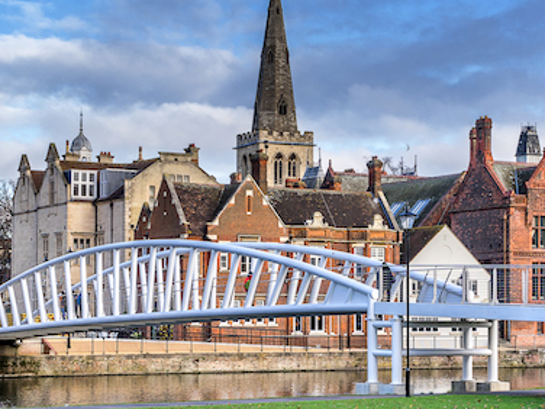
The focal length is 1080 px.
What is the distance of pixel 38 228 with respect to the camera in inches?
3142

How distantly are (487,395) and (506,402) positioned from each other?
2412 millimetres

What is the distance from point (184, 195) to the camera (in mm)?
62911

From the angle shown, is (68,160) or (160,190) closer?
(160,190)

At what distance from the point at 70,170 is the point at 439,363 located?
104ft

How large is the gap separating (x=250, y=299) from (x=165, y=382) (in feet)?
24.8

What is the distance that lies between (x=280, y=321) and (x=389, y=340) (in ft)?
21.1

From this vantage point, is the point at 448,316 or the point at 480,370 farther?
the point at 480,370

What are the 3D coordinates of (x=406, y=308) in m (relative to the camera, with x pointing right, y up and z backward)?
(4.04, -3.12, -32.37)

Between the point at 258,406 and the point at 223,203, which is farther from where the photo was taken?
the point at 223,203

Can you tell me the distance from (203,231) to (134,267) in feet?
51.0

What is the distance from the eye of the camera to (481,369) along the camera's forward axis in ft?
186

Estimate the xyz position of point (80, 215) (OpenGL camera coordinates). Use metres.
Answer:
(-13.29, -0.77, -75.36)

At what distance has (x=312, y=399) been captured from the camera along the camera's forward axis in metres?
27.5

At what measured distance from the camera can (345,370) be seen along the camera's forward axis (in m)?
53.6

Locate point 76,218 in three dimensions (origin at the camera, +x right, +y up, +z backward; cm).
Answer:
(-1355, -97, -7511)

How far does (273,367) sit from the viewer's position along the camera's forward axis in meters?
52.8

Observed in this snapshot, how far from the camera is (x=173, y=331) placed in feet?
215

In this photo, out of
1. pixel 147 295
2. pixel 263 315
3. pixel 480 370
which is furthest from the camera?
pixel 480 370

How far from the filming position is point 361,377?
2033 inches

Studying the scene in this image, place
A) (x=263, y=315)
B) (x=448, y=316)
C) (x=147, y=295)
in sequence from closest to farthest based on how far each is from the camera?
(x=448, y=316) → (x=263, y=315) → (x=147, y=295)

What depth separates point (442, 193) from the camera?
6804cm

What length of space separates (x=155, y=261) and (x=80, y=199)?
3046 centimetres
